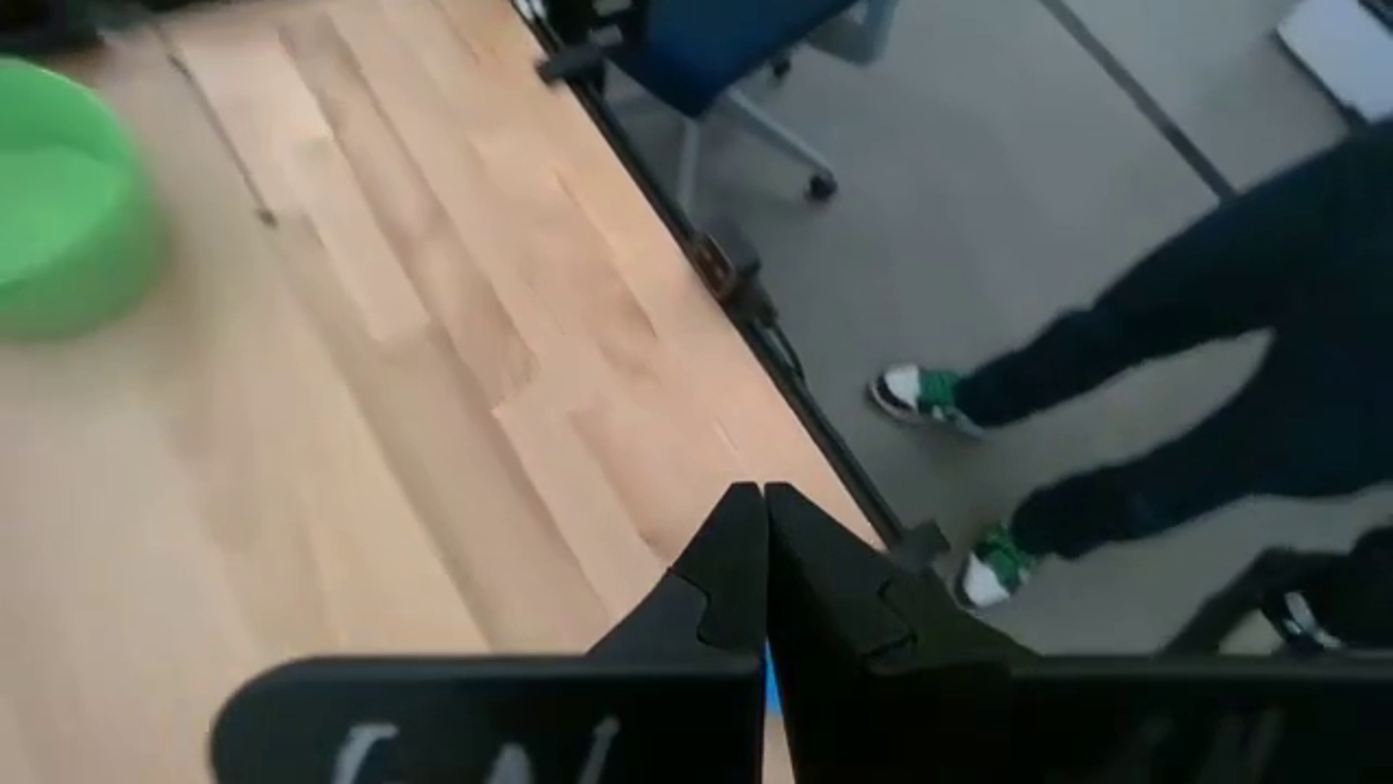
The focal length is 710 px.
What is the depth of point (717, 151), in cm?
168.7
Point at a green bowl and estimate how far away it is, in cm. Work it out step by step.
Location: (83, 236)
Edges: (80, 86), (80, 332)
Apparent span = 332 - 86 = 246 px
Physical span ≈ 11.0 cm
Depth = focal length * physical span / apparent span = 710 * 11.0 / 246 = 31.7 cm
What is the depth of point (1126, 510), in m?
1.07
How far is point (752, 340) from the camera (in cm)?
55.5
